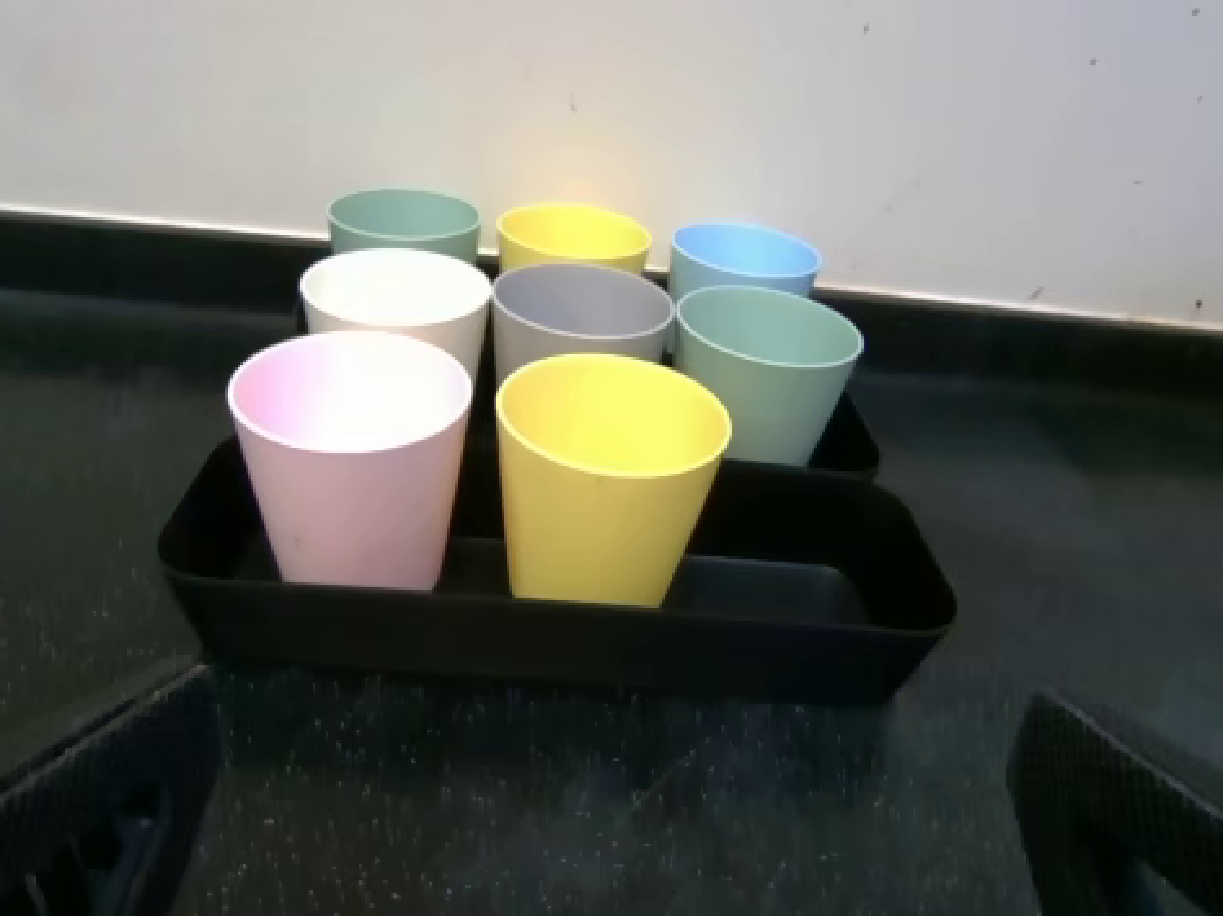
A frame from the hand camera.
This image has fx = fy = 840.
> One person says the yellow cup at column 616, row 436 is left of the pink cup at column 345, row 399 in the camera view; another says right. Which word did the mistaken person use: left or right?
Left
> Cropping steadily from the left border, which object starts losing pixels first: the yellow cup at column 616, row 436 or the pink cup at column 345, row 399?
The pink cup
